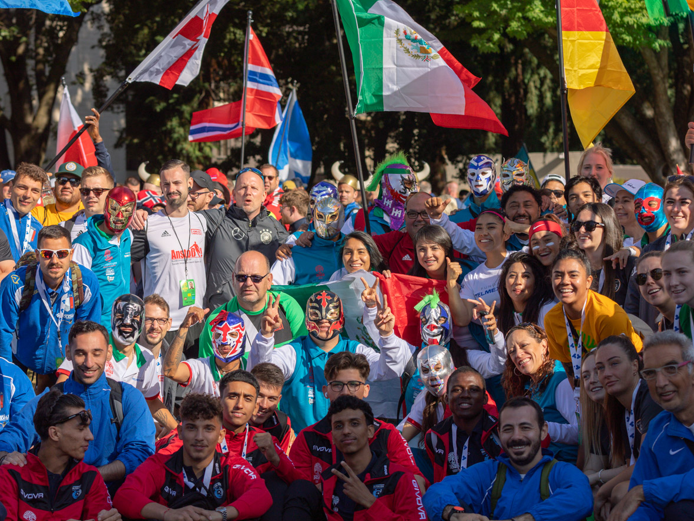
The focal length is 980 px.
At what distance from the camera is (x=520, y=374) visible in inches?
246

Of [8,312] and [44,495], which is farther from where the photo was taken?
[8,312]

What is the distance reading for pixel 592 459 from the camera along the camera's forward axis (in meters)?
5.72

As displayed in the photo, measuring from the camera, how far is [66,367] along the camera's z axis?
6632 mm

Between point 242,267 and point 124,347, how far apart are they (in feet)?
3.33

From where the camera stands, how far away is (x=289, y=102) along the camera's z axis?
14.6 metres

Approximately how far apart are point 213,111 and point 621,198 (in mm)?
6672

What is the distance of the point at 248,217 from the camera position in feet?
26.9

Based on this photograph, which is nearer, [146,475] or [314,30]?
[146,475]

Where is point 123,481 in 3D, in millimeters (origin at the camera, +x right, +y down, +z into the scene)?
(-1338, 1324, 5789)

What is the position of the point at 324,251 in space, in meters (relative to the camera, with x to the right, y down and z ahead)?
(-0.19, -0.07, 8.04)

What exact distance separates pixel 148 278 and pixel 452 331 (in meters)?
2.44

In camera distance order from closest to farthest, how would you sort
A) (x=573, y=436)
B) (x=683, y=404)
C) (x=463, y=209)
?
(x=683, y=404) → (x=573, y=436) → (x=463, y=209)

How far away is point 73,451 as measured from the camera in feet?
17.8

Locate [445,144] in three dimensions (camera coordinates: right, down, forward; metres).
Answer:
(2.55, -3.00, 25.63)

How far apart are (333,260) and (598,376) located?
300 centimetres

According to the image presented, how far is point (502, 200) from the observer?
26.2ft

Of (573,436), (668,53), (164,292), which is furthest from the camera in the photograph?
(668,53)

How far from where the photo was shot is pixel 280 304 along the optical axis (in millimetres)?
7199

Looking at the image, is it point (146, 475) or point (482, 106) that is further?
point (482, 106)

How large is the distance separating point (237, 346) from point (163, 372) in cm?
58

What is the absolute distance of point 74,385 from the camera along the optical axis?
6036mm

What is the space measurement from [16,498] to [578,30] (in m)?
6.61
